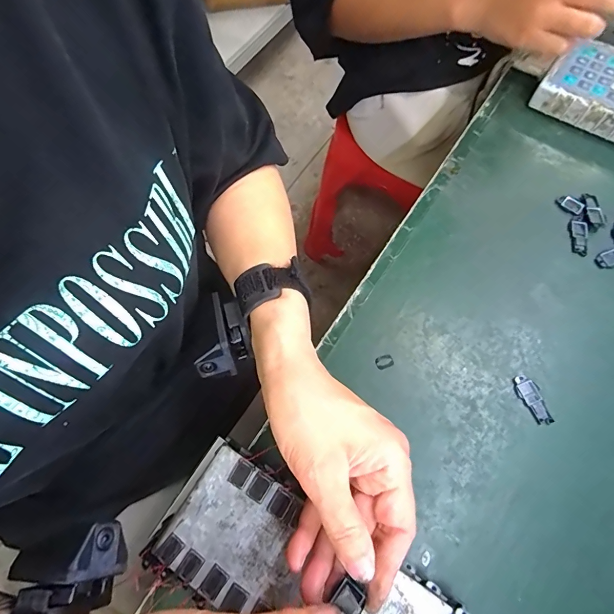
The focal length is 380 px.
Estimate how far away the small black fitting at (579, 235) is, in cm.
35.9
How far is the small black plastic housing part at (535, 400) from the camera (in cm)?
30.5
